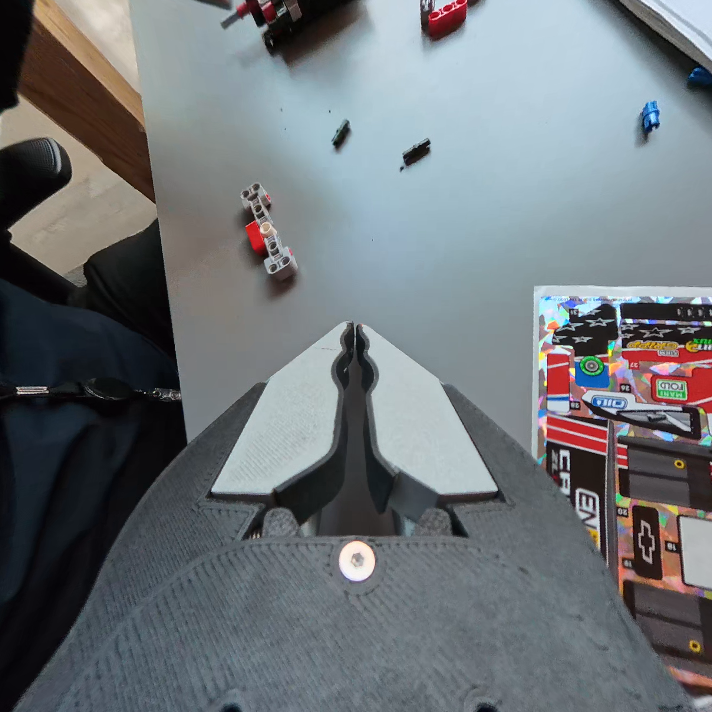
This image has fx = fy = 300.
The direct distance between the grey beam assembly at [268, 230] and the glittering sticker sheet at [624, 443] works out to 20 cm.
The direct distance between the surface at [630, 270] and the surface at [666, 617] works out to 13 cm.
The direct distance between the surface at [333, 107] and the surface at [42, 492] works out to 32 cm.
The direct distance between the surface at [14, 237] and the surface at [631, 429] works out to 238 cm.
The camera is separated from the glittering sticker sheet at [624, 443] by 12 cm.
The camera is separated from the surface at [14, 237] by 150 cm.
